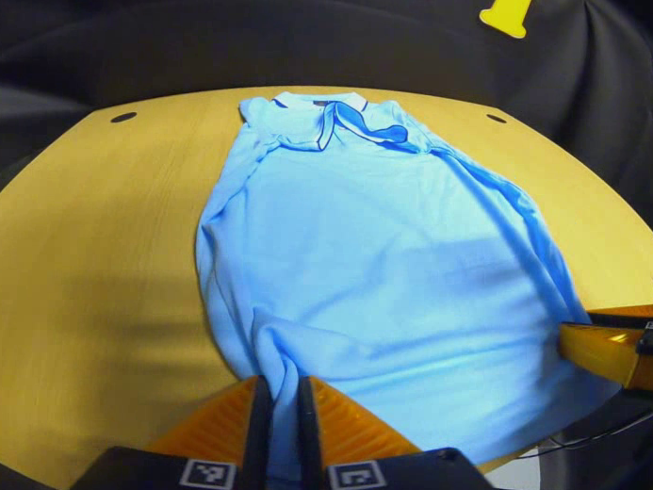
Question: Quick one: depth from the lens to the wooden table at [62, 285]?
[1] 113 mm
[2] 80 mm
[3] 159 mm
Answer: [3] 159 mm

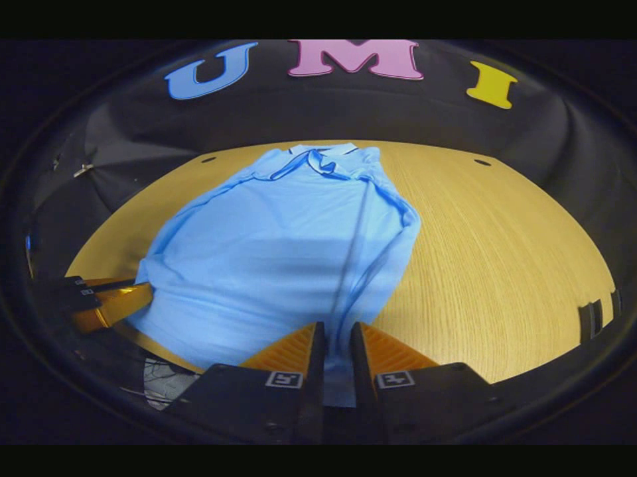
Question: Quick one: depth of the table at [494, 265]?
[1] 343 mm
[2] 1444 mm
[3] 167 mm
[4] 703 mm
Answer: [3] 167 mm

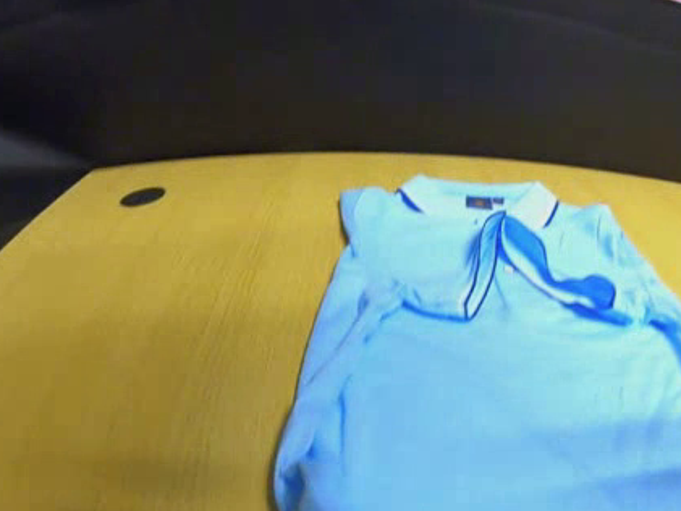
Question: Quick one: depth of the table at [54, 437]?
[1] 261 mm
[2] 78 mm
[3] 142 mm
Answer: [1] 261 mm

